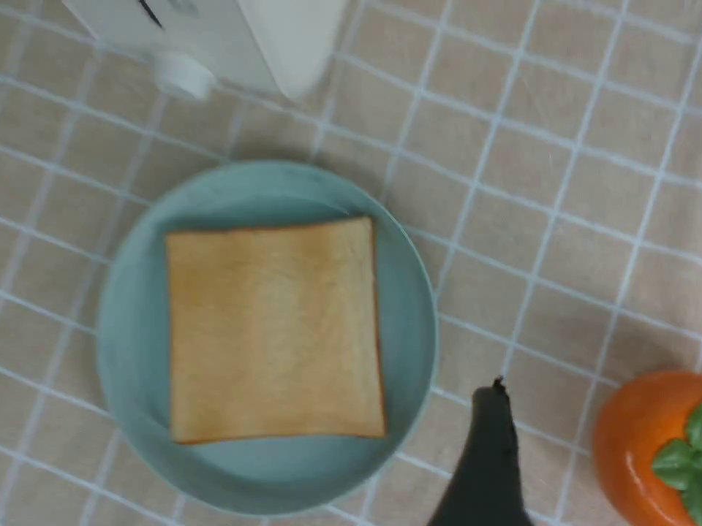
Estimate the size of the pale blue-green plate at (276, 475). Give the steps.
Physical size: about 18.6 cm
Edge pixels: (144, 459), (389, 214)
Apparent size = sqrt((389 - 144)^2 + (459 - 214)^2) = 346 px
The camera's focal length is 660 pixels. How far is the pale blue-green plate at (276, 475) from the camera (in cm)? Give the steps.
Distance from the camera = focal length * physical size / apparent size = 660 * 18.6 / 346 = 35.5 cm
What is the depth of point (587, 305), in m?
0.367
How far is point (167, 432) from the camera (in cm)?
36.9
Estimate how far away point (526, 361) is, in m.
0.363
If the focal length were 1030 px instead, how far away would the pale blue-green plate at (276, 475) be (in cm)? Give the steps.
Distance from the camera = focal length * physical size / apparent size = 1030 * 18.6 / 346 = 55.4 cm
